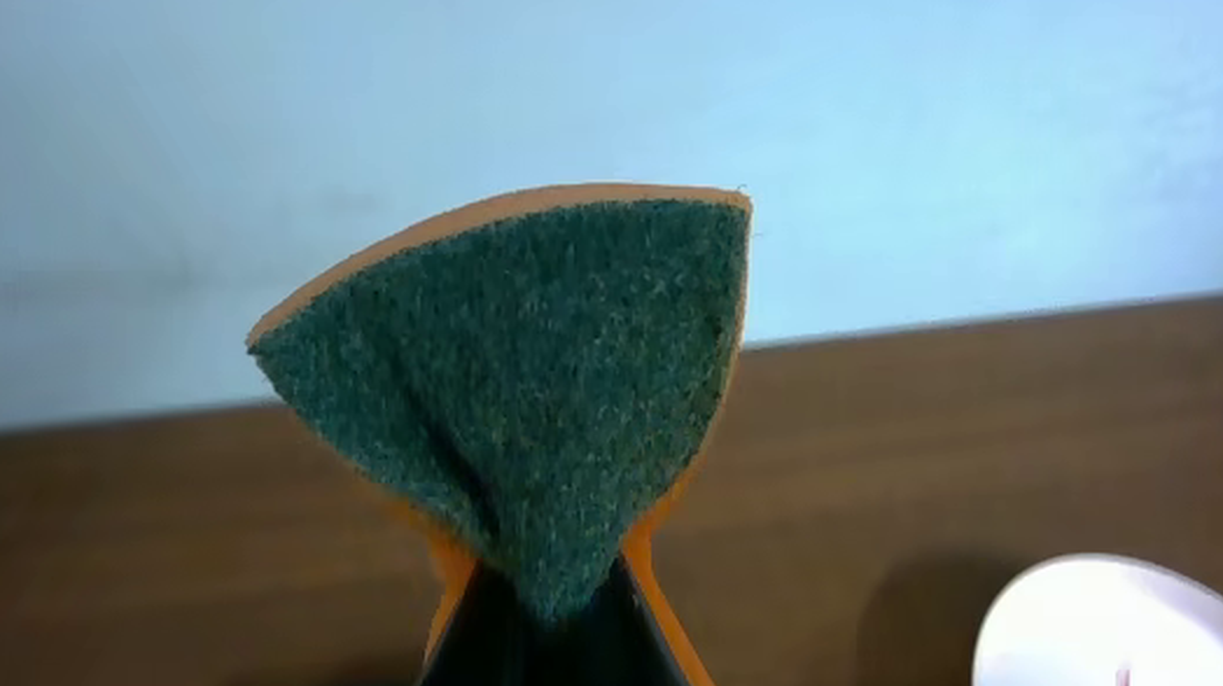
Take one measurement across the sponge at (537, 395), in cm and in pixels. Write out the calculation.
True span ≈ 4.8 cm
Endpoints: (378, 484), (743, 281)
Span in the image = √((743 − 378)² + (484 − 281)²) = 418 px
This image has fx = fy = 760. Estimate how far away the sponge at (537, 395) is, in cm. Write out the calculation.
Depth = focal length × true span ÷ span in the image = 760 × 4.8 ÷ 418 = 8.7 cm
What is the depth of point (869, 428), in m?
0.55
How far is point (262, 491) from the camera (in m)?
0.51
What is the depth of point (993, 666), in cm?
38.8
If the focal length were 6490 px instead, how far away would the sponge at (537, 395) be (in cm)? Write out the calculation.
Depth = focal length × true span ÷ span in the image = 6490 × 4.8 ÷ 418 = 74.5 cm
